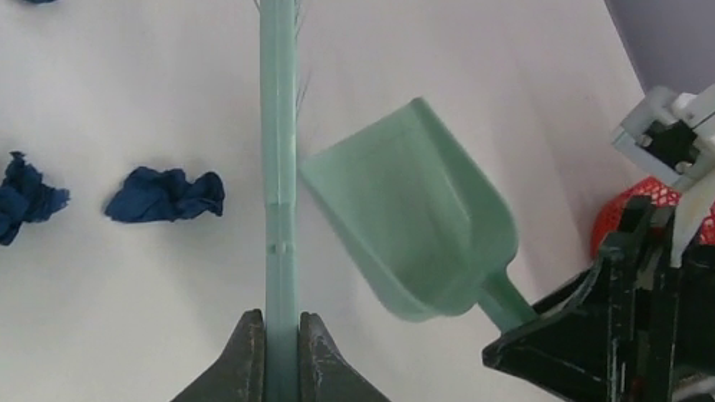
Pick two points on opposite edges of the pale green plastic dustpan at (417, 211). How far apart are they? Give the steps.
True size ≈ 13.7 cm
Edges: (364, 127), (476, 305)
Apparent size = sqrt((476 - 364)^2 + (305 - 127)^2) = 210 px
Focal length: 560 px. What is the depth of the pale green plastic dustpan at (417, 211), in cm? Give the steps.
Depth = focal length * true size / apparent size = 560 * 13.7 / 210 = 36.5 cm
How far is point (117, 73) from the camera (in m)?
0.437
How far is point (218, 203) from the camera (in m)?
0.422
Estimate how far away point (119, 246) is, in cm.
40.1
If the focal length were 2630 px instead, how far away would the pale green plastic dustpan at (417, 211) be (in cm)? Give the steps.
Depth = focal length * true size / apparent size = 2630 * 13.7 / 210 = 171.6 cm
